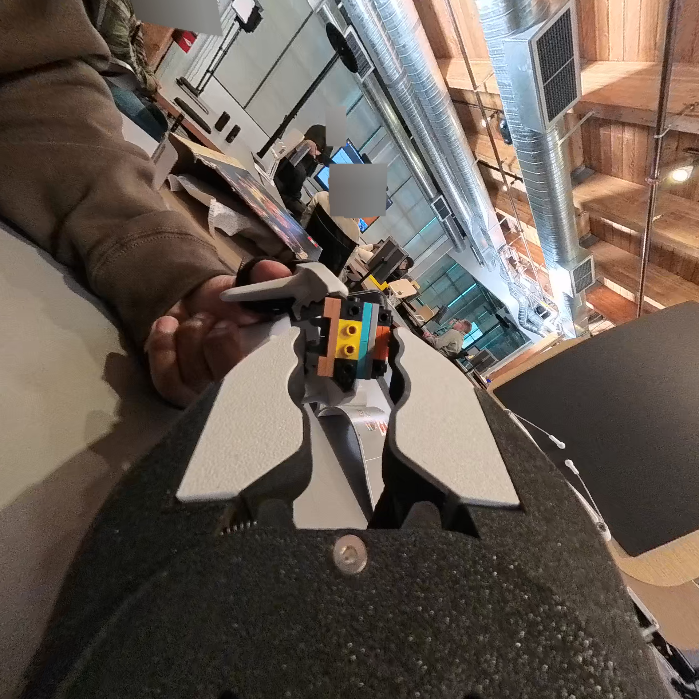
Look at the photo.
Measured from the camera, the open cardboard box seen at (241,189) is 47 cm away.
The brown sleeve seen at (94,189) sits 22 cm from the camera.
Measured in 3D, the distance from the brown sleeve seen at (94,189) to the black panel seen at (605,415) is 70 cm.
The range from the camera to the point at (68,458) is 15 cm.
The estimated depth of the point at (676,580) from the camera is 36 cm.
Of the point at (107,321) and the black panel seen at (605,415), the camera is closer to the point at (107,321).
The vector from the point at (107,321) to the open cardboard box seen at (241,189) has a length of 35 cm.
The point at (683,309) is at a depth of 56 cm.
